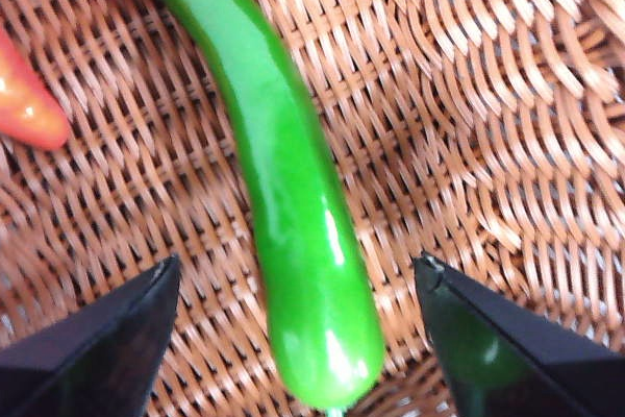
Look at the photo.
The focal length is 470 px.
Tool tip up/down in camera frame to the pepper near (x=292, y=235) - up
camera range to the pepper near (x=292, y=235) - 13 centimetres
